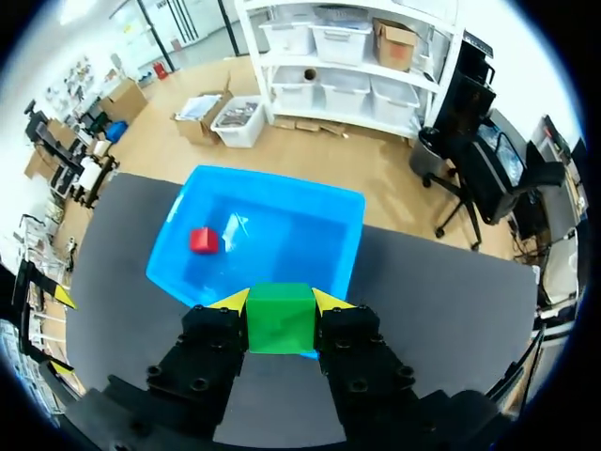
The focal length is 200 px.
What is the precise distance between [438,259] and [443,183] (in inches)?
41.58

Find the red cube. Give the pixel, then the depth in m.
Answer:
(204,241), 0.243 m

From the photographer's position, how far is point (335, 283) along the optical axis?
227mm

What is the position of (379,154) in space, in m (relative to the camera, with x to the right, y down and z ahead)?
(0.604, -0.435, 1.181)

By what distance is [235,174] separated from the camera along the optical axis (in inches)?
9.19

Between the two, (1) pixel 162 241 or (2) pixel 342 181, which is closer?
(1) pixel 162 241

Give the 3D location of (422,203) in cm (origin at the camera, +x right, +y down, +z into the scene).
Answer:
(80.1, -9.8, 100.6)

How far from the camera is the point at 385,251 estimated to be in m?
0.238

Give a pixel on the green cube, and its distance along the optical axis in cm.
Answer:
[280, 318], 8.9 cm

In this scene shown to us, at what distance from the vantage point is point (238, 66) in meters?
2.007

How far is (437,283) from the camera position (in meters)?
0.207

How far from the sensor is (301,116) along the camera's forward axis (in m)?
1.235

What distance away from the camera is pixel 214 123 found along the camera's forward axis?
4.058 feet

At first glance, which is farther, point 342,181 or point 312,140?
point 312,140

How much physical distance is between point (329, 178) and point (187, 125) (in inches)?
44.03

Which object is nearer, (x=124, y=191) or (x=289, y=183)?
(x=289, y=183)

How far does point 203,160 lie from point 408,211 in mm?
1422

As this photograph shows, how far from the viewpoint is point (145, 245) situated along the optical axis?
0.952 ft

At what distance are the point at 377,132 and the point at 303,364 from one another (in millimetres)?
1481
